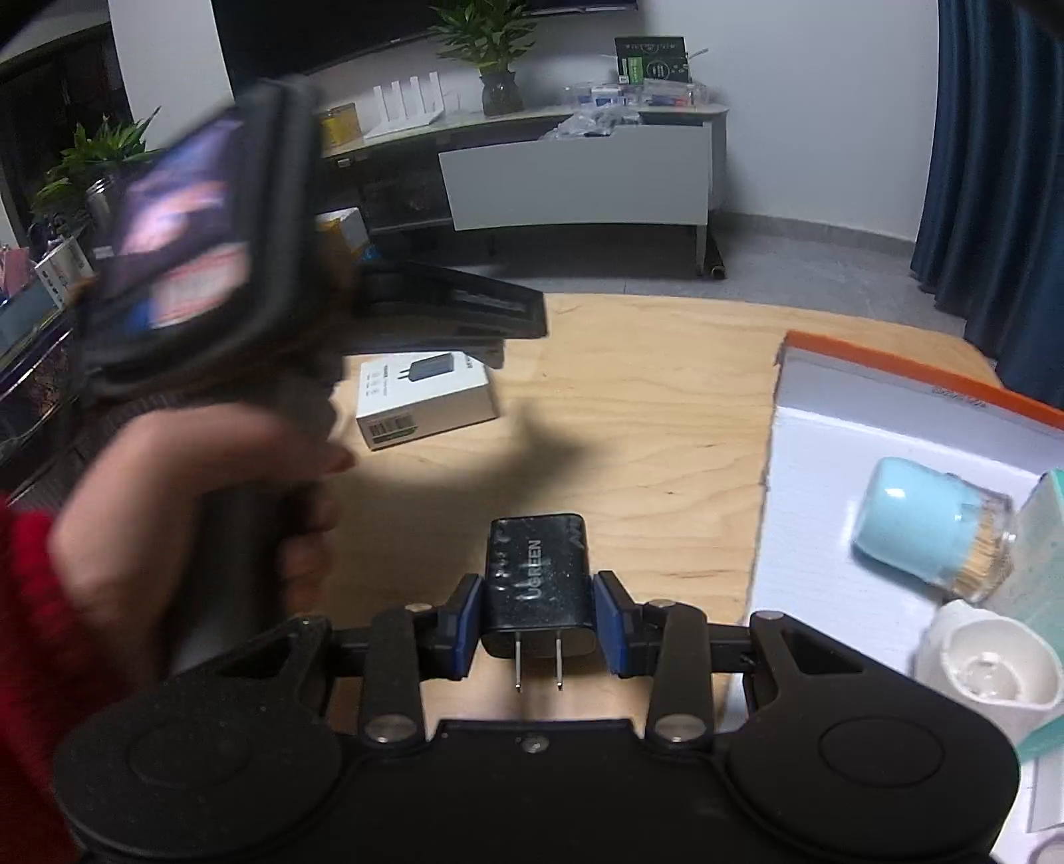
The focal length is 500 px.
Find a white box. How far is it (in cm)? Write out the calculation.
Pixel: (411, 397)
Edges: (357, 408), (488, 375)
Apparent size = sqrt((488 - 357)^2 + (408 - 375)^2) = 135 px
True size ≈ 7.6 cm
Distance from the camera = focal length * true size / apparent size = 500 * 7.6 / 135 = 28.1 cm
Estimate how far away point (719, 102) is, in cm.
109.1
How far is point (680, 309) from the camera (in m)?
0.344
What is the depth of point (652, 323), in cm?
33.3
